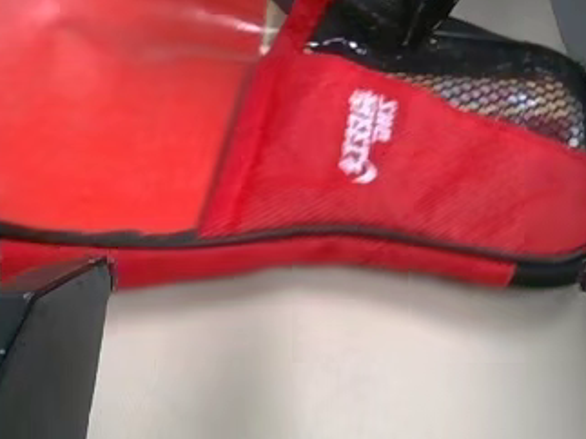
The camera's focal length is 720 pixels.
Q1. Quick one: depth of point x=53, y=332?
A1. 0.078 m

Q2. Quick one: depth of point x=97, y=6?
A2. 0.261 m

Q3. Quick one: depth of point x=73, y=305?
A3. 0.086 m

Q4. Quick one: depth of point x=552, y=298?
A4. 0.242 m

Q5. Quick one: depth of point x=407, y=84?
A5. 0.263 m

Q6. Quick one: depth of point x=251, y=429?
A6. 0.203 m

